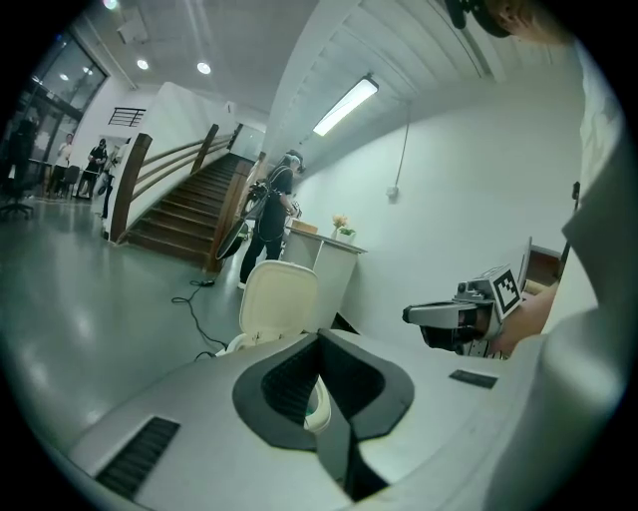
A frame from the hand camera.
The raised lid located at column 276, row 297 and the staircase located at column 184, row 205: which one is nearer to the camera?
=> The raised lid.
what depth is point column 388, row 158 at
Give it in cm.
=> 143.5 cm.
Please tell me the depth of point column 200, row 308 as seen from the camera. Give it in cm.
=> 94.9 cm.
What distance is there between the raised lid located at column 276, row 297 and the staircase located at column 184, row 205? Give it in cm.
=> 308.0 cm.
